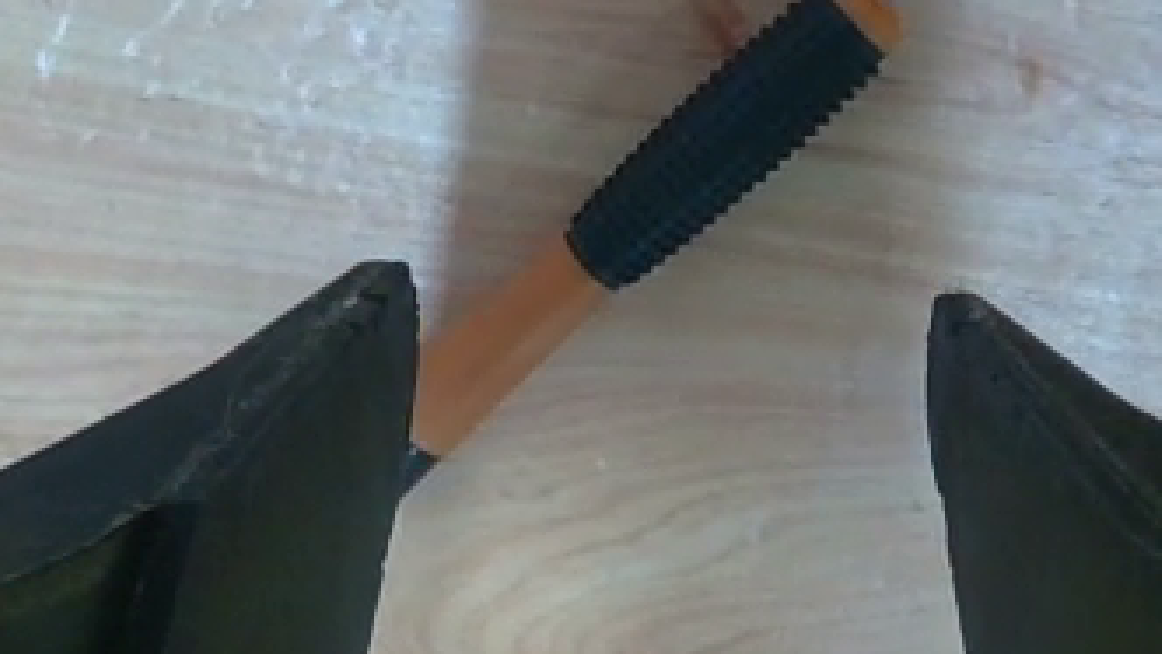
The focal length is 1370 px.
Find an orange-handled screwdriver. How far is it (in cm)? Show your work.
Pixel: (827, 47)
Opposite edges: (770, 23), (845, 102)
Apparent span = √((845 - 770)² + (102 - 23)²) = 109 px
Actual span ≈ 1.2 cm
Distance = focal length × actual span / apparent span = 1370 × 1.2 / 109 = 15.1 cm
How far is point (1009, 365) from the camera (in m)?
0.116
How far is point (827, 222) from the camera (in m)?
0.169
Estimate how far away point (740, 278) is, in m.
0.172
